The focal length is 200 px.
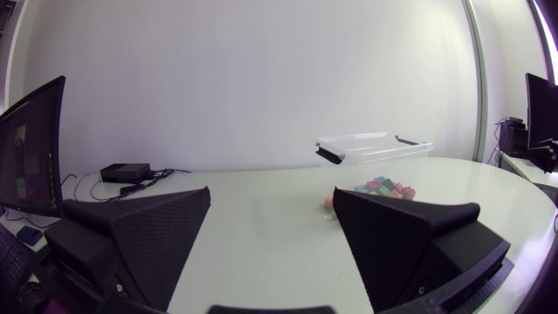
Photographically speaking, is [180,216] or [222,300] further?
[222,300]

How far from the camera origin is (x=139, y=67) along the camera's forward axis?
2.327ft

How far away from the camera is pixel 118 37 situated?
664 millimetres

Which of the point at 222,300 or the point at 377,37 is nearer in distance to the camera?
the point at 222,300

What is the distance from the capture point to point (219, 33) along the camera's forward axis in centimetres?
70.0

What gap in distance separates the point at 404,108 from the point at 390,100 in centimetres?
10.2

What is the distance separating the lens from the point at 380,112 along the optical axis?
0.78m

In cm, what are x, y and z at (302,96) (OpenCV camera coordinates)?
(12.8, -18.2, 76.4)

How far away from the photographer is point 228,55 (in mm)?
721

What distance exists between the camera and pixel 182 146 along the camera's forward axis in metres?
0.79

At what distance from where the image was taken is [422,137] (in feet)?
2.67

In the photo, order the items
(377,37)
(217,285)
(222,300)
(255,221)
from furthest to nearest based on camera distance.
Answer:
(377,37)
(255,221)
(217,285)
(222,300)

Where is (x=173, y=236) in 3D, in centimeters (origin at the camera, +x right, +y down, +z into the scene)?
(-3.8, 3.7, 6.4)

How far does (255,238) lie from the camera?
1.246ft

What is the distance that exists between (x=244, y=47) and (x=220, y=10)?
0.21m

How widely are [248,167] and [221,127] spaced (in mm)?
202

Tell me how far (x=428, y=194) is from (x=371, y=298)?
0.61 meters
